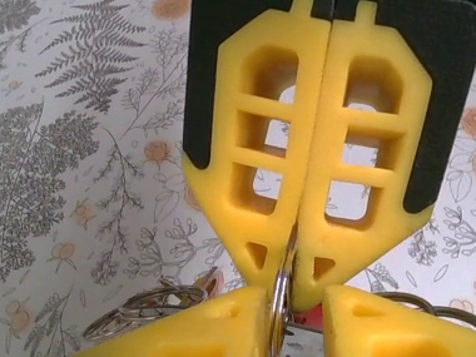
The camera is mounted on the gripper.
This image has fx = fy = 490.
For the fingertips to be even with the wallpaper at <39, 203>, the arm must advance 8.6 inches.
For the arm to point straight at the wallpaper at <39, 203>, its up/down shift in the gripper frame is 5.0 inches down.
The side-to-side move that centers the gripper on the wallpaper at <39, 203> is 7.1 inches left.
